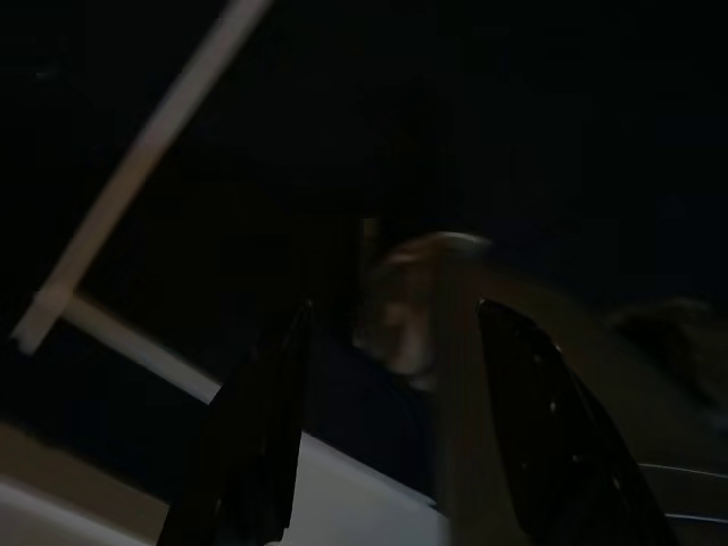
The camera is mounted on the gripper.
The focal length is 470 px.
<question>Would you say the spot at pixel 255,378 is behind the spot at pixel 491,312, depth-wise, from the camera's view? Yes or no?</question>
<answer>No</answer>
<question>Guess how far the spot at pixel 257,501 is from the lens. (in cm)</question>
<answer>~7.1 cm</answer>
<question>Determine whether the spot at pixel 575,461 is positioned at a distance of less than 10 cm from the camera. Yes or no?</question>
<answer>Yes</answer>
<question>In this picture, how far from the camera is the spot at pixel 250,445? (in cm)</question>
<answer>~7.1 cm</answer>
